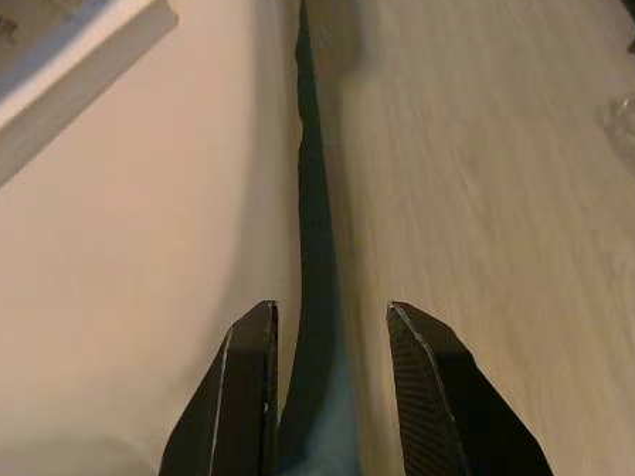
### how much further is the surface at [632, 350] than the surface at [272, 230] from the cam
0.372 m

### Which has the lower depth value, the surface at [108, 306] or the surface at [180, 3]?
the surface at [108, 306]

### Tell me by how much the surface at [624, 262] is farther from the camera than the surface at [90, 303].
0.458 m

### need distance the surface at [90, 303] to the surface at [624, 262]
0.610 m

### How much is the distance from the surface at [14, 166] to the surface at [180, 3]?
0.102 m

